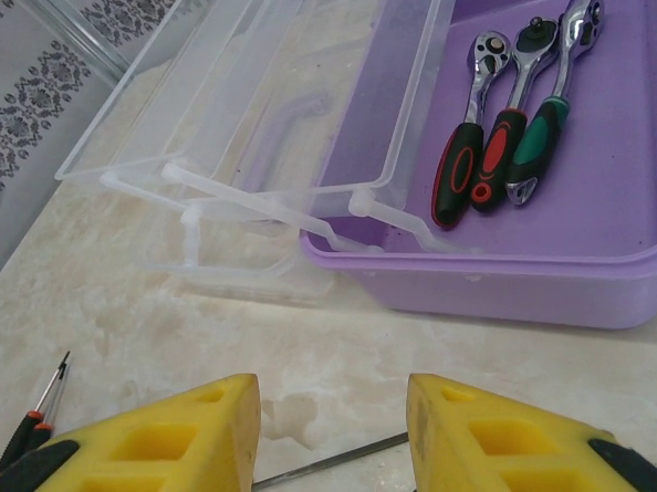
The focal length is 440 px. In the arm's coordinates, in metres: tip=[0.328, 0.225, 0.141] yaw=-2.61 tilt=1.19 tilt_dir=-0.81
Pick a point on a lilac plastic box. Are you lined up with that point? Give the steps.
Lilac plastic box: pixel (592, 246)
Spot straight below the gripper: (485, 480)
Error right in the picture ≈ 0.074 m
Error up in the picture ≈ 0.094 m
Picture right, in the arm's axes = (cos(yaw), sin(yaw)) = (cos(-2.61), sin(-2.61)) = (-0.862, -0.507)
Picture up, in the arm's axes = (-sin(yaw), cos(yaw)) = (0.507, -0.862)
Move = error right × picture right + error up × picture up = 0.074 × (-0.862, -0.507) + 0.094 × (0.507, -0.862) = (-0.016, -0.119) m
New position = tip + move = (0.328, 0.225) + (-0.016, -0.119) = (0.312, 0.106) m
Distance to move = √((-0.016)² + (-0.119)²) = 0.120 m
Lined up (within 0.02 m)? 0.120 ≥ 0.02, so no
